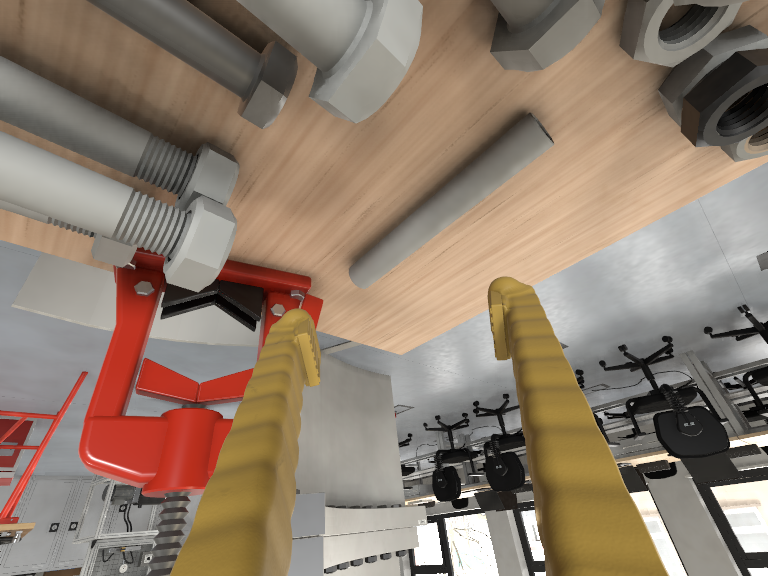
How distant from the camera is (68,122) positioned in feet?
0.75

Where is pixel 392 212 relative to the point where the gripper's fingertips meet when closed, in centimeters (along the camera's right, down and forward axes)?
(-0.2, -10.4, 15.0)

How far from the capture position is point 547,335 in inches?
5.84

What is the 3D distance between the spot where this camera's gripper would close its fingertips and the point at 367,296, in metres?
0.28

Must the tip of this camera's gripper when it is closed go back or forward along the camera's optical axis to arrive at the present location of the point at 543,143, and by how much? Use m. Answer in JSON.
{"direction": "forward", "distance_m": 0.059}

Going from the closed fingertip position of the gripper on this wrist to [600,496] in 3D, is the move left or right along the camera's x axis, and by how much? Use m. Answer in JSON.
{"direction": "right", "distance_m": 0.032}

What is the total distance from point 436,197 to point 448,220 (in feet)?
0.08

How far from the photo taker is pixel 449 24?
0.800 feet

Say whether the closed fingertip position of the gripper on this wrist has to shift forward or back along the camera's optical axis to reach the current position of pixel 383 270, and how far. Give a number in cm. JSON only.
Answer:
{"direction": "forward", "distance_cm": 17.8}

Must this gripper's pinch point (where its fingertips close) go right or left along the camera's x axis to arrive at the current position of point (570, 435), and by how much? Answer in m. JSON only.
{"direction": "right", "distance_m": 0.035}

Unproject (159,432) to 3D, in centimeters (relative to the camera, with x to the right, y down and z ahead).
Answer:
(-19.3, 12.4, 30.8)

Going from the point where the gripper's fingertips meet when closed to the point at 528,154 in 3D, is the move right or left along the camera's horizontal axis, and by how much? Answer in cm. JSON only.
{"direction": "right", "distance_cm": 10.9}

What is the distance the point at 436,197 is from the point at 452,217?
25 millimetres

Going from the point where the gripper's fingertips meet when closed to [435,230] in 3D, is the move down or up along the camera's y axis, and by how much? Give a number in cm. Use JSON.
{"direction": "up", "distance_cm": 8.2}

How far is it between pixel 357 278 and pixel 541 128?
0.788 ft

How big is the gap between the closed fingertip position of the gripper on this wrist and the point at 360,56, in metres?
0.15

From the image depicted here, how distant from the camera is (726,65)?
25.0 cm

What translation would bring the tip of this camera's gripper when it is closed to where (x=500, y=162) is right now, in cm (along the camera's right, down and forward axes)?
(8.9, -13.1, 7.5)

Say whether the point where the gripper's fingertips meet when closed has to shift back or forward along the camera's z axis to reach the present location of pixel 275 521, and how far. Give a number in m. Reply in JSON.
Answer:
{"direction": "back", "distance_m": 0.142}

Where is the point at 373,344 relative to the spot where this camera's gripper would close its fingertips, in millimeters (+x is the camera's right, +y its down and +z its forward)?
(-30, 79, 413)
